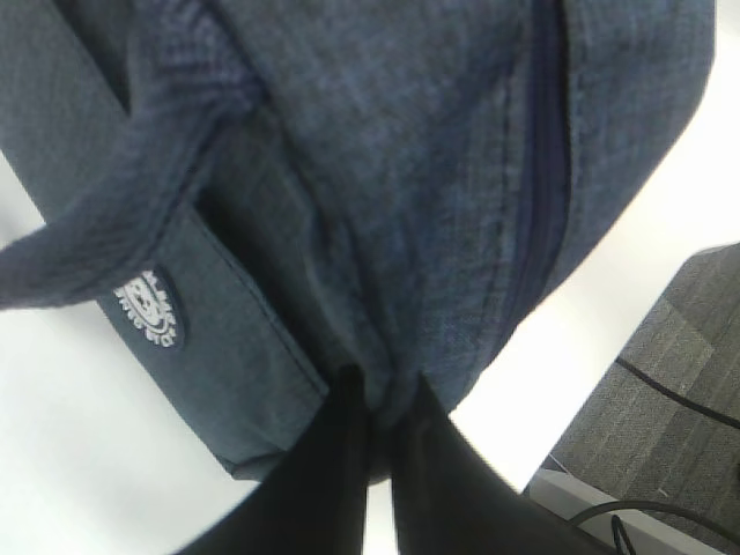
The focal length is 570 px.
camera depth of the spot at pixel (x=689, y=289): 51.5 inches
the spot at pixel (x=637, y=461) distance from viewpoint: 45.5 inches
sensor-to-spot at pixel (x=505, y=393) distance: 10.3 inches
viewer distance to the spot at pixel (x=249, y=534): 2.5 inches
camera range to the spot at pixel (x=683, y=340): 49.8 inches
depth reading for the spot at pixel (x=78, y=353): 8.5 inches
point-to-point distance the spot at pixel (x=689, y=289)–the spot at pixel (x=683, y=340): 4.9 inches
